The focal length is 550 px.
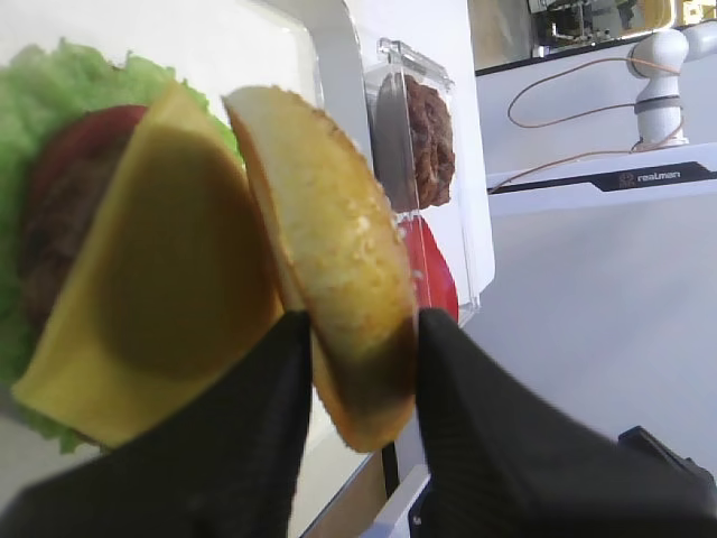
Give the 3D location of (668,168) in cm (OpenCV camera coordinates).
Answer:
(59.0, -14.2, 106.2)

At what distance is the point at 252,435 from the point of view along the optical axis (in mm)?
70

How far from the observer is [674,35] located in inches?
42.18

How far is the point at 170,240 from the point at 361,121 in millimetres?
206

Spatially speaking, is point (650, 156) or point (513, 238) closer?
point (650, 156)

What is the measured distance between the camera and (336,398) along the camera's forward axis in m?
0.117

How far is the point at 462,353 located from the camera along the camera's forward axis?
0.096 m

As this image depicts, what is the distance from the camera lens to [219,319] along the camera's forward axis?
0.490 ft

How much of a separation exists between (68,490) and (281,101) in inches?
3.40

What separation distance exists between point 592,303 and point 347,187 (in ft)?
5.277

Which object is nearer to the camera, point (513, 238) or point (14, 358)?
point (14, 358)

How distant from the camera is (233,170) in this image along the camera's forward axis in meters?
0.162

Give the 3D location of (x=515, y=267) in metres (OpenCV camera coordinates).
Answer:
(0.468, 0.074, 1.653)

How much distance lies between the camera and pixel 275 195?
0.109 m

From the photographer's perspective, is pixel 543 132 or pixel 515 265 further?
pixel 515 265

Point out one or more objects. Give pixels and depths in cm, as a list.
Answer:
- cheese (158,258): 13.3 cm

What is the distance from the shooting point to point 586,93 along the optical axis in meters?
1.332

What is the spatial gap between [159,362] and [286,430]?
5.2cm
